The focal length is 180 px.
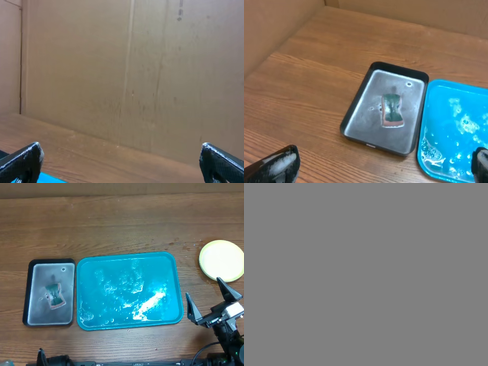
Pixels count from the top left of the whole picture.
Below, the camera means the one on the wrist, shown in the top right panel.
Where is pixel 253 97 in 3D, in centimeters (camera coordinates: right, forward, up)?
(-32.8, 56.1, -1.7)

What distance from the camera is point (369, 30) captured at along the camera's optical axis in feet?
2.483

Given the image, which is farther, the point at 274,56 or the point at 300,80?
the point at 274,56

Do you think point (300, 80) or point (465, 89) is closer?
point (465, 89)

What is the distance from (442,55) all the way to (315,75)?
1.496ft

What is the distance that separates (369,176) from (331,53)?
445 mm

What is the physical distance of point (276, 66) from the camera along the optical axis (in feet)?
2.104

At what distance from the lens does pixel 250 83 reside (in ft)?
1.954

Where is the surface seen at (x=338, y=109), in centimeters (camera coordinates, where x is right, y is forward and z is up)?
(-7.8, 51.9, -5.2)

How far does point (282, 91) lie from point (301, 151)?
20.9cm

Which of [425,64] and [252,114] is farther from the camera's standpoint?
[425,64]

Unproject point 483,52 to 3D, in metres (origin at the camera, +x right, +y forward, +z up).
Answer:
(0.459, 0.648, 0.154)

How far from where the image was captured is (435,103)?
513mm

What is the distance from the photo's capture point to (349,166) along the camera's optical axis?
1.383 feet

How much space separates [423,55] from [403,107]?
0.254m

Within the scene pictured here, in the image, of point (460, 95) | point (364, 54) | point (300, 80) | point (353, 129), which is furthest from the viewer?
point (364, 54)

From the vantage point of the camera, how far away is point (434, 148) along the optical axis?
43.1cm

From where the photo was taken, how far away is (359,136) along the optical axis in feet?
1.504

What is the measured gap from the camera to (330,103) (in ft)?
1.748

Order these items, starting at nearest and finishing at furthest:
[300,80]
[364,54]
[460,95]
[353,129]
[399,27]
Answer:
[353,129] → [460,95] → [300,80] → [364,54] → [399,27]

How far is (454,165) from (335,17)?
0.743 metres

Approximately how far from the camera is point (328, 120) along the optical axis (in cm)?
49.8

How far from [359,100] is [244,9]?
1.410ft
